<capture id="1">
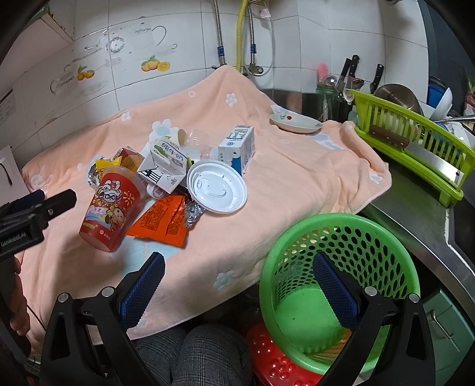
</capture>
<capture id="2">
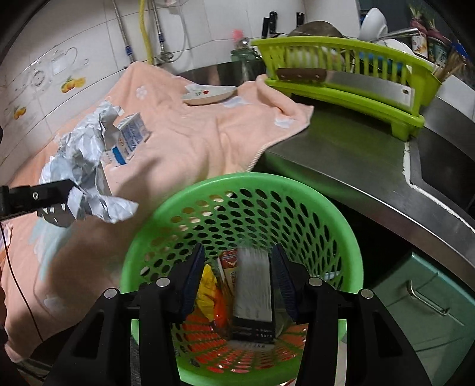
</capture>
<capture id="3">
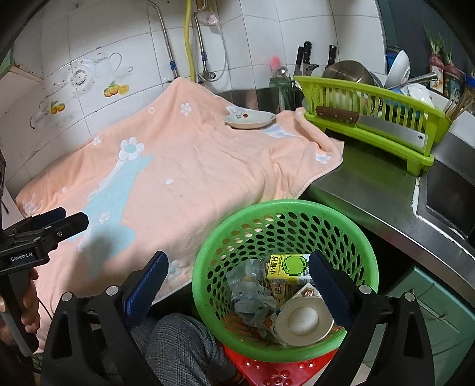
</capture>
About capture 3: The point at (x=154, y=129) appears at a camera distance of 580 mm.
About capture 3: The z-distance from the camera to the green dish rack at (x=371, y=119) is 301 mm.
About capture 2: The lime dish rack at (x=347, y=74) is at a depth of 231 mm.
